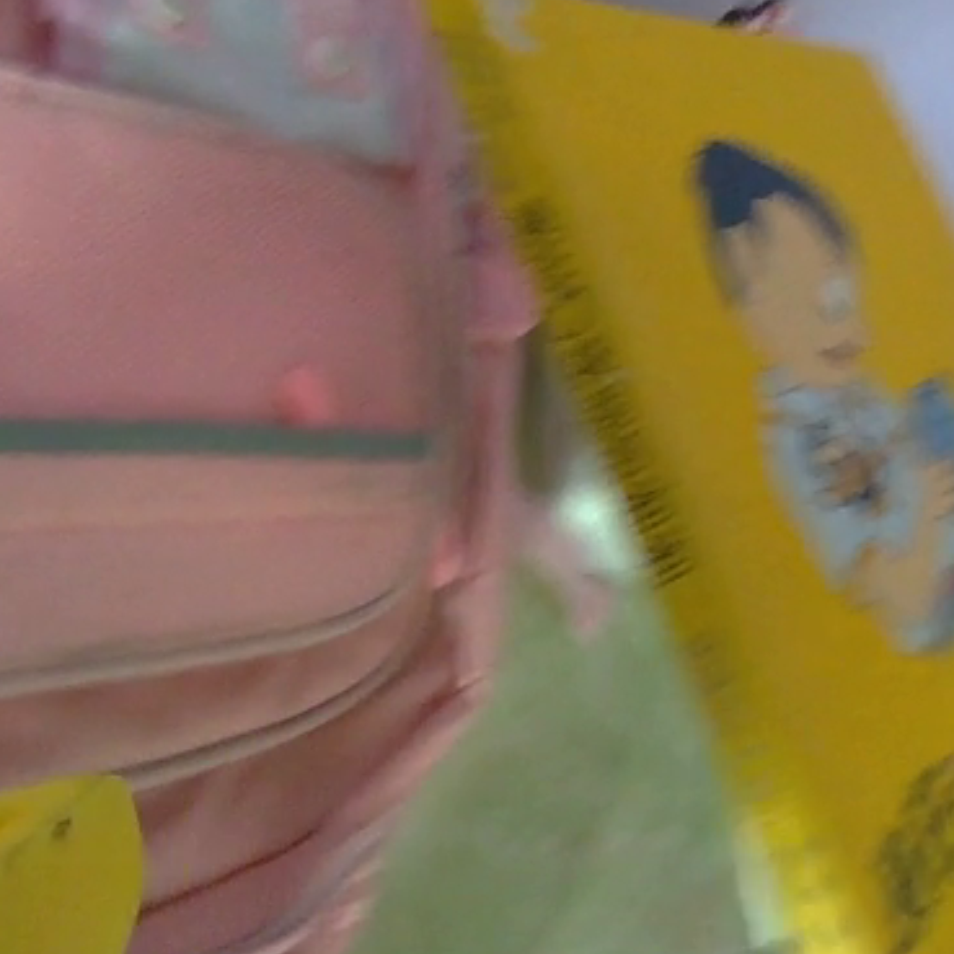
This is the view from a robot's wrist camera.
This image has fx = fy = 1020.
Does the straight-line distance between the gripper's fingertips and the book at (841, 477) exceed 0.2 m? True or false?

false

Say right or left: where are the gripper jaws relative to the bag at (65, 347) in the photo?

right

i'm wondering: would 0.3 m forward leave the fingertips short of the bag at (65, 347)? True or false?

false

